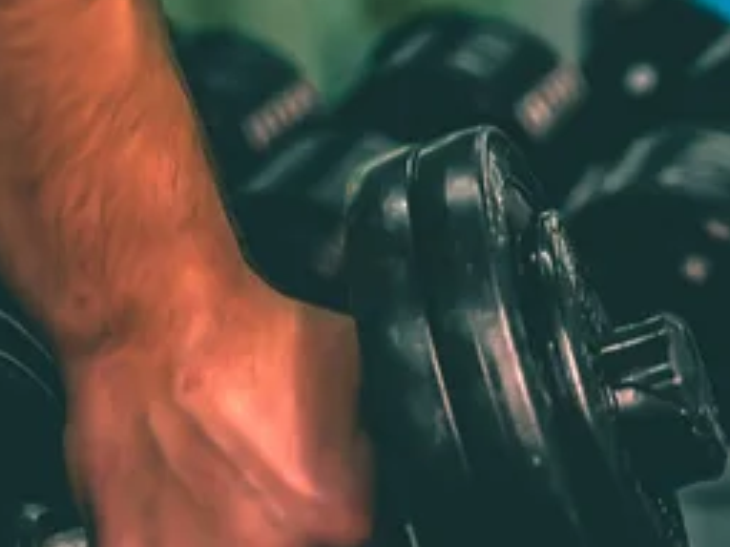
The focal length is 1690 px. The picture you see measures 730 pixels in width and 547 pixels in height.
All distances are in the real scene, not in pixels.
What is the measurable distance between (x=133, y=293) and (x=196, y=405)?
0.14 ft

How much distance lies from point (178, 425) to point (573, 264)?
0.61ft

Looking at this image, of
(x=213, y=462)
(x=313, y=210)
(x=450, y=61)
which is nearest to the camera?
(x=213, y=462)

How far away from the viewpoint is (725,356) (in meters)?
1.21

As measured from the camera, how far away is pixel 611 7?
2.42 m

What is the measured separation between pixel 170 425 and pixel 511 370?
10 centimetres

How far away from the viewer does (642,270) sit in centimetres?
118

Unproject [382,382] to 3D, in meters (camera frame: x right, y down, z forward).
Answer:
(0.01, 0.03, 0.51)

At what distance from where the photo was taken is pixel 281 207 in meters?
1.22

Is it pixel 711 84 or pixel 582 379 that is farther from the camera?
pixel 711 84

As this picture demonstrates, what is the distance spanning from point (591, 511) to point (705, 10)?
4.68ft

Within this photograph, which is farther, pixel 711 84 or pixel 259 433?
pixel 711 84

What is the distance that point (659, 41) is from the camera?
182 cm

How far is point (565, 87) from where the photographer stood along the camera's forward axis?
1633 mm

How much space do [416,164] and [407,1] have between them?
3.76m

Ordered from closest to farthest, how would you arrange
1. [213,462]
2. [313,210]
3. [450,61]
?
[213,462], [313,210], [450,61]

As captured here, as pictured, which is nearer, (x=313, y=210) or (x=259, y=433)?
(x=259, y=433)

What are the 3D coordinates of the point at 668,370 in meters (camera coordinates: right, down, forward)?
(0.10, 0.03, 0.56)

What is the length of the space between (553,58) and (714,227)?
53cm

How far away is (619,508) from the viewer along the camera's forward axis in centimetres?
53

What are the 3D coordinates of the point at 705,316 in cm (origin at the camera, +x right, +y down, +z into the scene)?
(24, 3, 119)

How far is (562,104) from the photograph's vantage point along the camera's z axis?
162 cm

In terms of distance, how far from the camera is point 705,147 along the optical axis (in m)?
1.21
